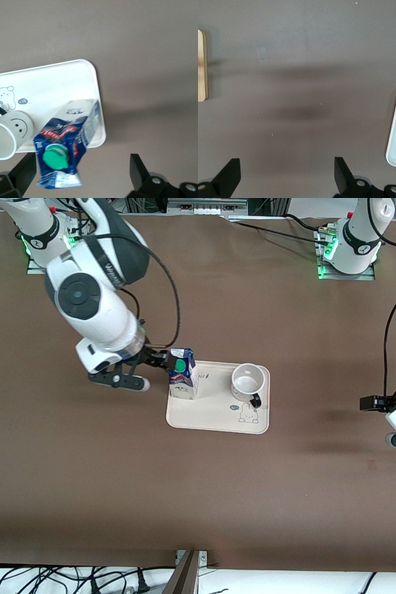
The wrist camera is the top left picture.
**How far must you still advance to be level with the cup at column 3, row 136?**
24.2 centimeters

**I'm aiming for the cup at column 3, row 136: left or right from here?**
Left

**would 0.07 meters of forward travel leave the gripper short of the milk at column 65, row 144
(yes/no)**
No

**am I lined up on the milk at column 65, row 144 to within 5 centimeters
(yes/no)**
Yes

